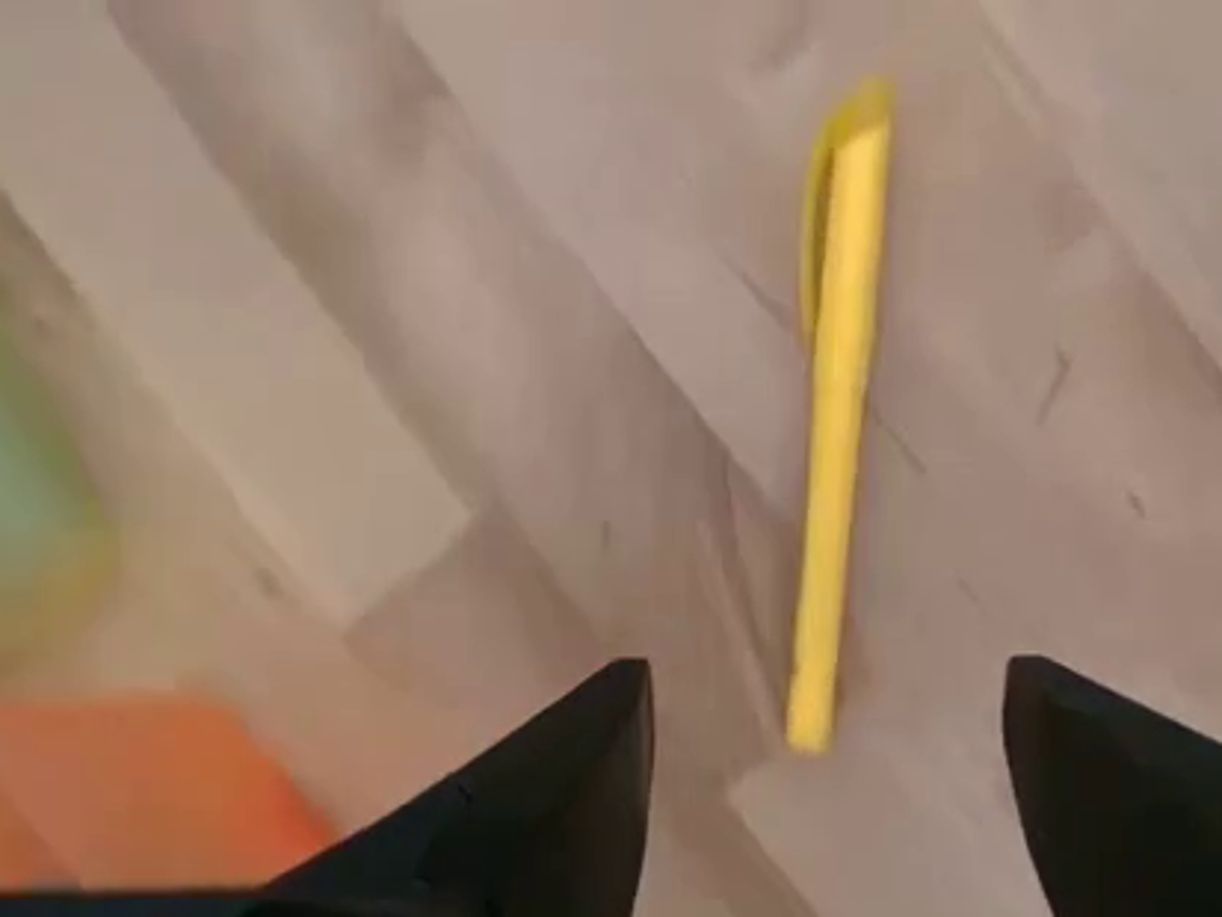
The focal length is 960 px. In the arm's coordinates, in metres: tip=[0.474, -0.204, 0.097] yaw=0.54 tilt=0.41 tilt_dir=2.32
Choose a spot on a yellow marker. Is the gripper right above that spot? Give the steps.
Yellow marker: pixel (844, 211)
Going straight down, the gripper lands at: (840, 656)
Gap right in the image ≈ 0.001 m
Gap up in the image ≈ 0.089 m
Image right, in the arm's axes = (cos(yaw), sin(yaw)) = (cos(0.54), sin(0.54)) = (0.858, 0.514)
Image up, in the arm's axes = (-sin(yaw), cos(yaw)) = (-0.514, 0.858)
Move = gap right × image right + gap up × image up = 0.001 × (0.858, 0.514) + 0.089 × (-0.514, 0.858) = (-0.045, 0.077) m
New position = tip + move = (0.474, -0.204) + (-0.045, 0.077) = (0.429, -0.127) m
Distance to move = √((-0.045)² + 0.077²) = 0.089 m
Lined up (within 0.02 m)? 0.089 ≥ 0.02, so no
